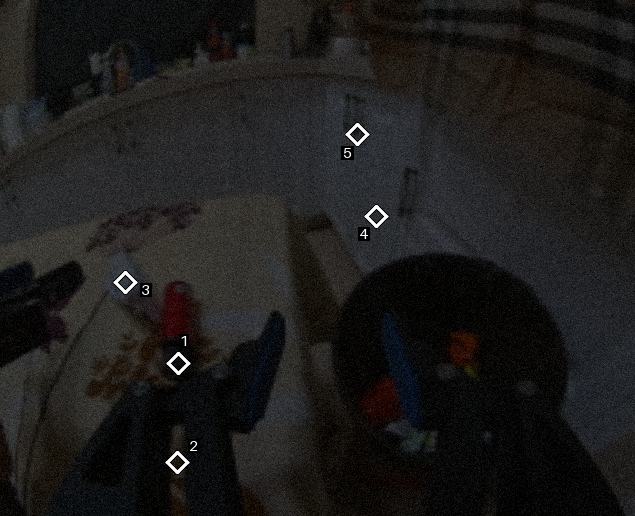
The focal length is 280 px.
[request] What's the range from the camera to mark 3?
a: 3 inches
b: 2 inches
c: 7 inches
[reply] c
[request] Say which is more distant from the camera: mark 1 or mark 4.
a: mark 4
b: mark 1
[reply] a
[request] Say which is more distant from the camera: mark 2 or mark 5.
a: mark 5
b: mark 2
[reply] a
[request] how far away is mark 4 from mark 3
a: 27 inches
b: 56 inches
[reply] a
